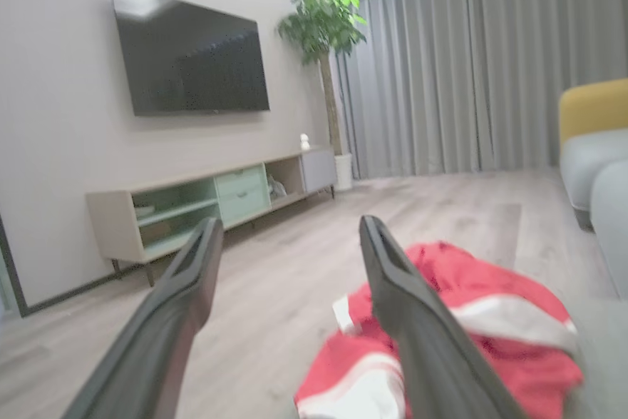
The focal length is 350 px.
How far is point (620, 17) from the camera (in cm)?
262.1
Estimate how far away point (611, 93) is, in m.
2.166
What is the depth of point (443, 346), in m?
0.064
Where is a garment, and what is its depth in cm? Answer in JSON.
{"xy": [508, 311], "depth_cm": 29.7}
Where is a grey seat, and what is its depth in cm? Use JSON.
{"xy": [597, 149], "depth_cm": 159.5}
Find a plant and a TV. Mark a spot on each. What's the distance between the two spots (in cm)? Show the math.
Plant: pixel (318, 28), depth ≈ 310.4 cm
TV: pixel (189, 43), depth ≈ 223.6 cm
Gap in the image plane ≈ 105.5 cm
Depth gap = 310.4 - 223.6 = 86.8 cm
Distance = √(gap in the image plane² + depth gap²) = √(105.5² + 86.8²) = 136.6 cm
